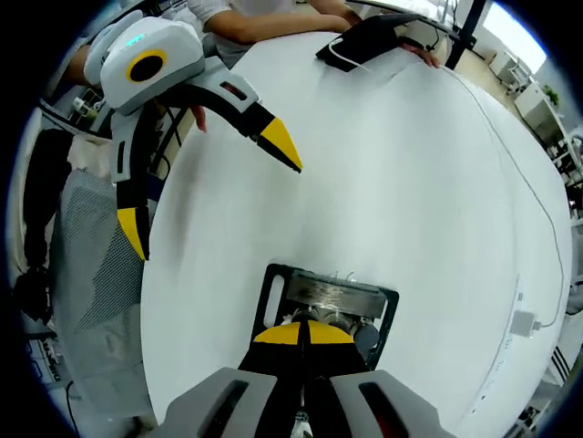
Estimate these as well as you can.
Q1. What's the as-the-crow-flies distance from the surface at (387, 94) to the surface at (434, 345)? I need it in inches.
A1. Approximately 13.7 inches.

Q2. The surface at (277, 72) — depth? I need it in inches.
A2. It's roughly 9.4 inches from the lens.

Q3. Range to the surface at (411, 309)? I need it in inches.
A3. The depth is 6.7 inches.

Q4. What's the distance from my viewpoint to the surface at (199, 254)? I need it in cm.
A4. Its depth is about 19.9 centimeters.

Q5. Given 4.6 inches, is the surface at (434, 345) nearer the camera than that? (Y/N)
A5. N

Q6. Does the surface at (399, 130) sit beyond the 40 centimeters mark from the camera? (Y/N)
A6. N

